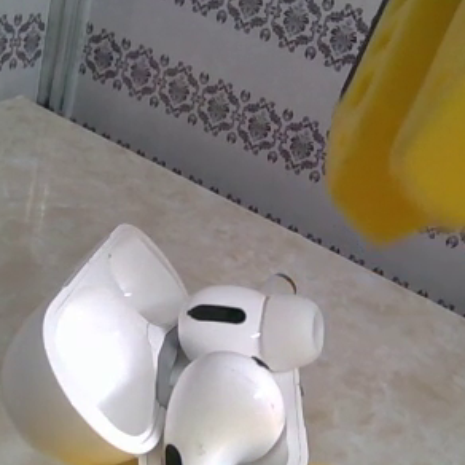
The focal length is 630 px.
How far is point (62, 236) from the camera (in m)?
0.578
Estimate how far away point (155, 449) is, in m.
0.079
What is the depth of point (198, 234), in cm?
65.5
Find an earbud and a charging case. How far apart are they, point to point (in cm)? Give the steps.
Earbud: at (226, 413), depth ≈ 7.5 cm
Charging case: at (86, 365), depth ≈ 7.8 cm
Difference across the image ≈ 1.8 cm
Depth difference = 7.8 − 7.5 = 0.3 cm
Distance = √(difference across the image² + depth difference²) = √(1.8² + 0.3²) = 1.8 cm
